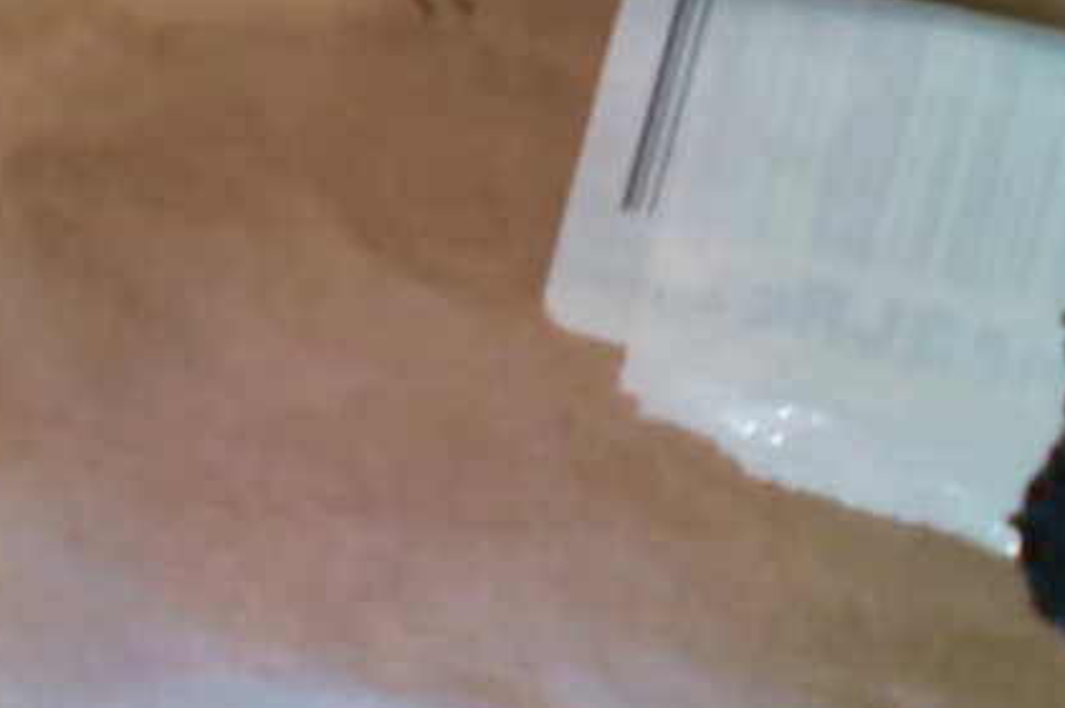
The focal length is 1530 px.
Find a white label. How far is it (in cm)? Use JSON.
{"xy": [858, 279], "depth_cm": 14.1}
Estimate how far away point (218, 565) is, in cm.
17.1
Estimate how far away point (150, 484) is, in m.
0.170
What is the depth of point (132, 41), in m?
0.155
